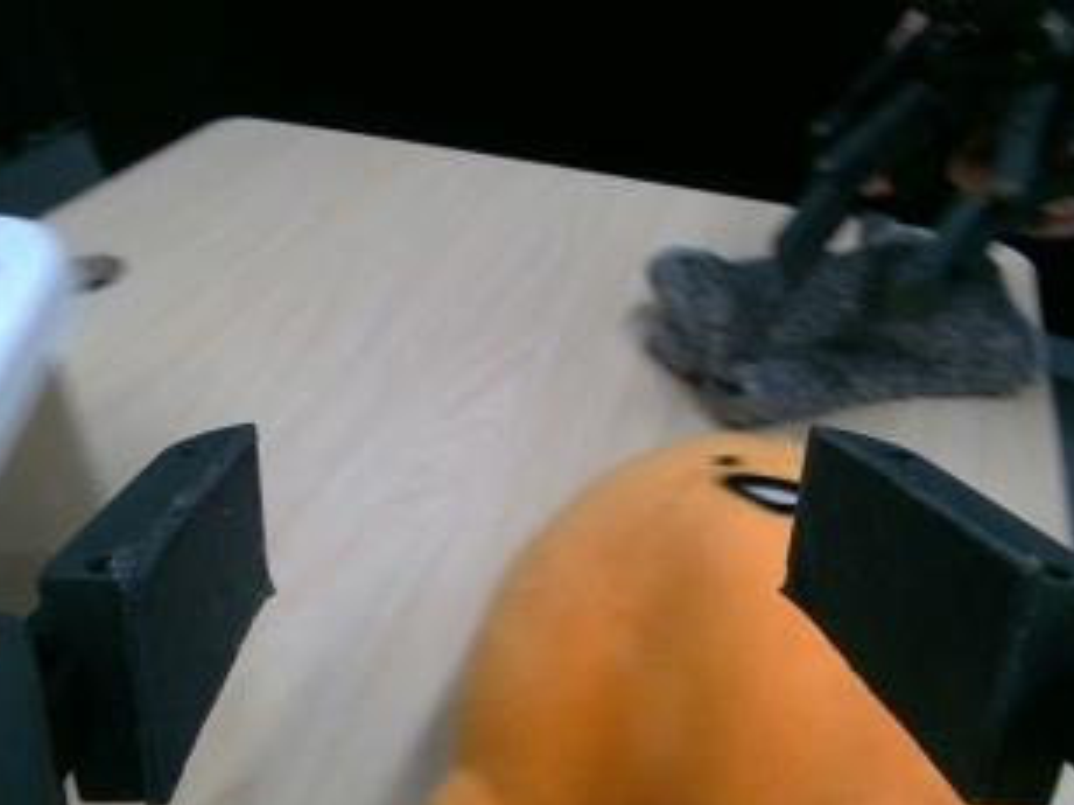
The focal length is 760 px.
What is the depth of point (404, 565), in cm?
29.2
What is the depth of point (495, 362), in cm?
38.4
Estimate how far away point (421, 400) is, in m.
0.364
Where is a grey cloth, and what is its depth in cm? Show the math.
Pixel: (792, 351)
Endpoints: (648, 341), (1005, 296)
Size in pixels = √((1005 − 648)² + (341 − 296)²) = 360 px
Real size ≈ 16.4 cm
Distance from the camera = focal length × real size ÷ size in pixels = 760 × 16.4 ÷ 360 = 34.6 cm
